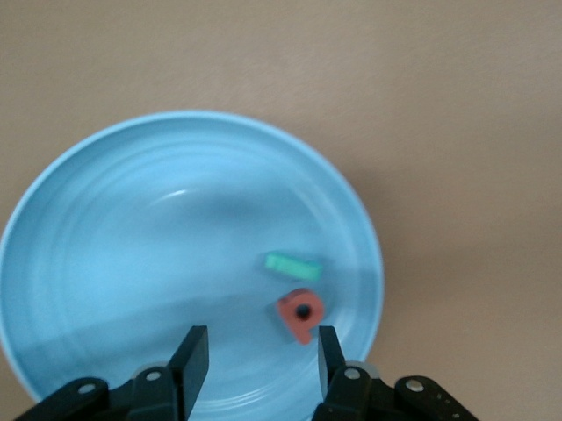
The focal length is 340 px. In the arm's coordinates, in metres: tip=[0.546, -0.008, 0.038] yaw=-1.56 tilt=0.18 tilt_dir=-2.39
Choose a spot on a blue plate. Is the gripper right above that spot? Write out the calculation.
Blue plate: at (137, 241)
Spot straight below the gripper: (258, 303)
Offset right in the image ≈ -0.066 m
Offset up in the image ≈ 0.042 m
Image right, in the arm's axes = (cos(yaw), sin(yaw)) = (cos(-1.56), sin(-1.56)) = (0.011, -1.000)
Image up, in the arm's axes = (-sin(yaw), cos(yaw)) = (1.000, 0.011)
Move = offset right * image right + offset up * image up = -0.066 * (0.011, -1.000) + 0.042 * (1.000, 0.011) = (0.041, 0.066) m
Goal = tip + move = (0.546, -0.008) + (0.041, 0.066) = (0.587, 0.058) m
Length of the move = sqrt(0.041^2 + 0.066^2) = 0.078 m
Lined up (within 0.02 m)? 0.078 >= 0.02, so no
